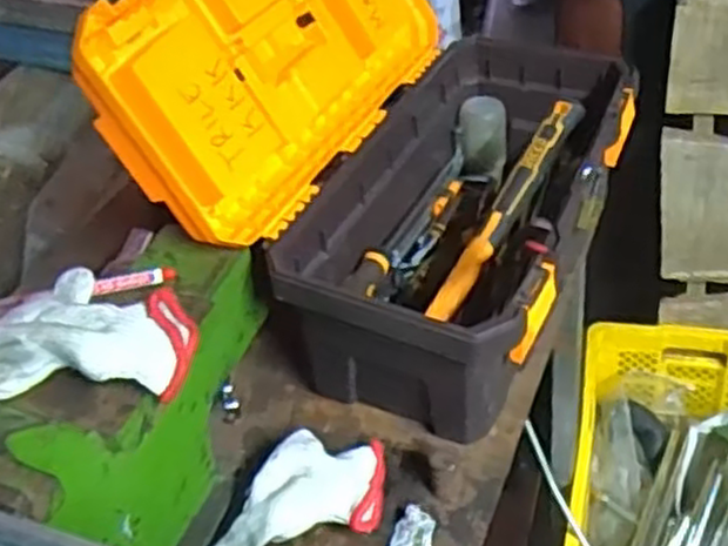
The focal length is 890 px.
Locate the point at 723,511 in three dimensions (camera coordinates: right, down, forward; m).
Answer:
(0.509, 0.337, 1.251)

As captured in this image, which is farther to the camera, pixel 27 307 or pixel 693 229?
pixel 693 229

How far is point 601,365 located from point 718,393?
0.198 metres

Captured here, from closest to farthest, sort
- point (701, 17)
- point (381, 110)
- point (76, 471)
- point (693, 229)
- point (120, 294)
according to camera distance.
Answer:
point (76, 471) → point (120, 294) → point (381, 110) → point (701, 17) → point (693, 229)

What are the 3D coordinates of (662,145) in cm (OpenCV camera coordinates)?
(43.8, -18.8, 128.0)

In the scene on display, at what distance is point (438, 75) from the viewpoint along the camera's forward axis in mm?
936

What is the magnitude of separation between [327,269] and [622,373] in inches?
31.39

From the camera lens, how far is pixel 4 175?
1.524 m

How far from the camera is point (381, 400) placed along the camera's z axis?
761mm

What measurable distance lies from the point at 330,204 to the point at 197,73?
0.154 metres

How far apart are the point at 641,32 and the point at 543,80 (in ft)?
1.443

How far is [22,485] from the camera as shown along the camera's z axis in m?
0.474

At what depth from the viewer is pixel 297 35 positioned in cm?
85.3

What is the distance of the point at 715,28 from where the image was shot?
3.844 feet

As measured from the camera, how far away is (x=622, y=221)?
144.2 cm

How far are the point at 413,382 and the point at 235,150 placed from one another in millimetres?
236

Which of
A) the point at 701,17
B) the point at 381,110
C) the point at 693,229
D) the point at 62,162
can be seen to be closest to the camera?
the point at 381,110

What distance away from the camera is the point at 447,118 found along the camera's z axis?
3.132ft

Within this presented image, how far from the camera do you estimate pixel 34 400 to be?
59.3cm

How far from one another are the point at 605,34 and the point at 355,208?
0.945 metres

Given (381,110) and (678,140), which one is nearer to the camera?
(381,110)

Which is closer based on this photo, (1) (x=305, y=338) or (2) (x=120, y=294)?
(2) (x=120, y=294)

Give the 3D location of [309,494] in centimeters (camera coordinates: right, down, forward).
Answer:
(-4.0, 16.4, 66.8)
